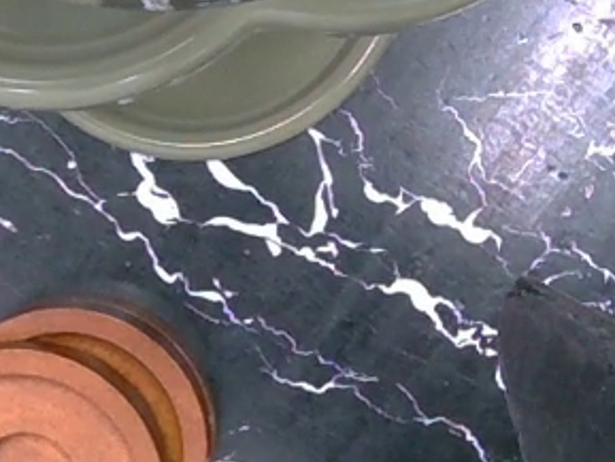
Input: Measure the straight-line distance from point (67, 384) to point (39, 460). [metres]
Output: around 0.037 m
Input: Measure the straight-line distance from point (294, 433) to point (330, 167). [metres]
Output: around 0.111 m
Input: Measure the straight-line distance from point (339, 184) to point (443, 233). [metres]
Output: around 0.045 m
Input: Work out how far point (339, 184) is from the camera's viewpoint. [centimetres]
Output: around 36.6 cm
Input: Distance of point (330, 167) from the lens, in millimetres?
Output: around 365 mm
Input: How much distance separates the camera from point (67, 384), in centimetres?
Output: around 34.4 cm
